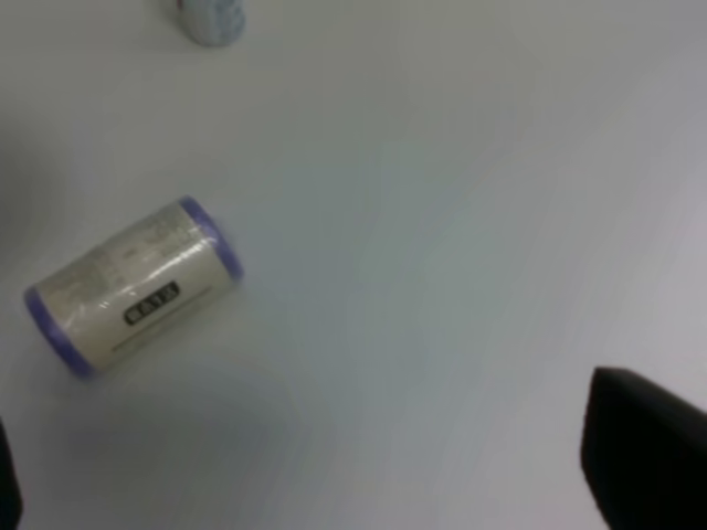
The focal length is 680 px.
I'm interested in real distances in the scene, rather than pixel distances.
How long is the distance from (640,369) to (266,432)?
0.714ft

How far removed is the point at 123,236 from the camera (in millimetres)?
395

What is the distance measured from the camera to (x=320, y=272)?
1.432 ft

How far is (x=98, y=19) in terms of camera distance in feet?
1.842

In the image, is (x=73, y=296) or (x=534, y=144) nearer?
(x=73, y=296)

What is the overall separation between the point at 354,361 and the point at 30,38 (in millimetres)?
392

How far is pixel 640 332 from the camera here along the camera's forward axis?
0.403 meters

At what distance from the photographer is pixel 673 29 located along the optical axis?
50.9 cm

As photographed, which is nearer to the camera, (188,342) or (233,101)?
(188,342)

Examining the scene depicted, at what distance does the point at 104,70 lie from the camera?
0.534 meters

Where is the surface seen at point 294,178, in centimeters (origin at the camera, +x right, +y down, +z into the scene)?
(-4.6, -7.0, 47.2)

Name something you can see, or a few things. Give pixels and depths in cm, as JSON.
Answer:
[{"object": "blue-capped bottle", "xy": [211, 17], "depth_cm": 50.5}]

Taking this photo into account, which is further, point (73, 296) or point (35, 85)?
point (35, 85)

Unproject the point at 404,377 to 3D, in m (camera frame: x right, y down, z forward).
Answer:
(0.026, 0.058, 0.400)

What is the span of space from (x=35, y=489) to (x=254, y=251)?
188mm

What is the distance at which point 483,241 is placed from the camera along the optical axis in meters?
0.438

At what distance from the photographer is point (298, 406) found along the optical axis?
0.397 metres

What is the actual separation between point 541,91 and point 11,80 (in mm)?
407
